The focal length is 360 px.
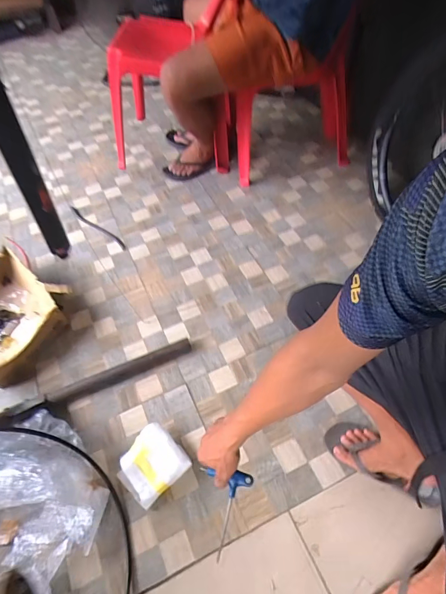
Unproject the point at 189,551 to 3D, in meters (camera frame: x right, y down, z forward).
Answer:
(-0.075, 0.570, 0.815)

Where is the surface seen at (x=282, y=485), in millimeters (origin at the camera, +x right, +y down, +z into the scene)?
(143, 456, 879)

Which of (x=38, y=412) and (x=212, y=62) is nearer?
(x=38, y=412)

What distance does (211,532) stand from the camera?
0.84 m

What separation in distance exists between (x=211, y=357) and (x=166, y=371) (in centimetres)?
13.8

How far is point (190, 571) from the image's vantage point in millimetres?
796

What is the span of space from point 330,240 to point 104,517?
1.11 m

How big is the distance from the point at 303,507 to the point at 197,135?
1325 millimetres

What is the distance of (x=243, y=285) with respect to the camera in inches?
49.39

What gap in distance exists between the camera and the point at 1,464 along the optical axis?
804 mm

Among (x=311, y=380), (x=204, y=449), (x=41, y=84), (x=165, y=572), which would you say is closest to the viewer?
(x=311, y=380)

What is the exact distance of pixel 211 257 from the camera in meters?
1.32

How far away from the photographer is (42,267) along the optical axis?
4.412ft

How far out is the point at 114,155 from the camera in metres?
1.75

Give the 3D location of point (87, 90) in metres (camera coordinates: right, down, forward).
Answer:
(-0.857, -1.307, 2.307)

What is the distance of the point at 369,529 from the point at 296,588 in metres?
0.20

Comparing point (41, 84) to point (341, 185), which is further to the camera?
point (41, 84)

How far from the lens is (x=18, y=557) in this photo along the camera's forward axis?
0.82 m

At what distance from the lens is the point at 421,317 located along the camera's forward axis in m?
0.31

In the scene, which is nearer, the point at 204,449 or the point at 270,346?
the point at 204,449

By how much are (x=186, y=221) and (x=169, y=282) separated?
0.32 meters

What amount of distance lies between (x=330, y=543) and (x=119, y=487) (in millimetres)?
505

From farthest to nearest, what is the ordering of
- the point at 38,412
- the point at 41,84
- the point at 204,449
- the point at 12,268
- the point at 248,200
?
the point at 41,84 → the point at 248,200 → the point at 12,268 → the point at 38,412 → the point at 204,449
